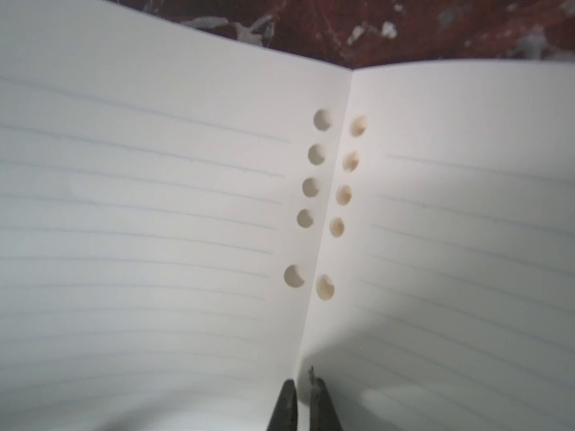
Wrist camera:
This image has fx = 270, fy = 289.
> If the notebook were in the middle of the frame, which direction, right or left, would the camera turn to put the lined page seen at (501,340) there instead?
Right.
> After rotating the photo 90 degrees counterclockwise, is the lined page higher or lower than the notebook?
Higher.
